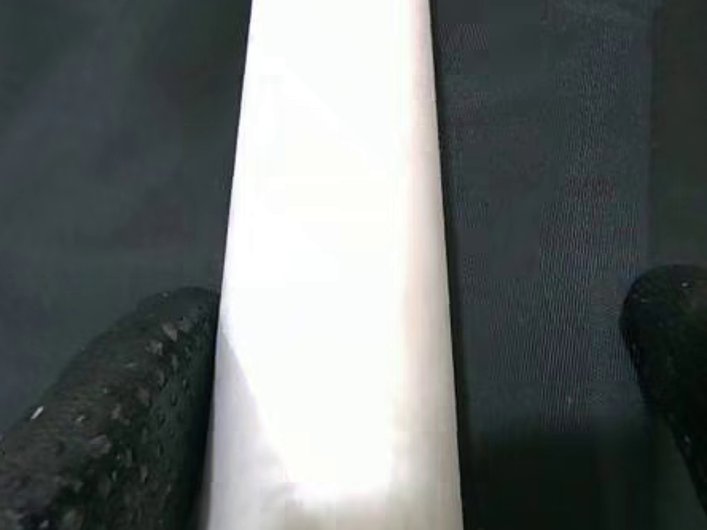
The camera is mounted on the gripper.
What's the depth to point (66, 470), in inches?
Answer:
2.3 in
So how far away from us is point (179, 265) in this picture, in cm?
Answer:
11.1 cm
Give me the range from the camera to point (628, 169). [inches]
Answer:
4.3 in
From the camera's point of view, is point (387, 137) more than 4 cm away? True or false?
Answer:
true
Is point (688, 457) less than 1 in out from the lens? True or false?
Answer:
false
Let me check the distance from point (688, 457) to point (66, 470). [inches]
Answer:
2.9 in
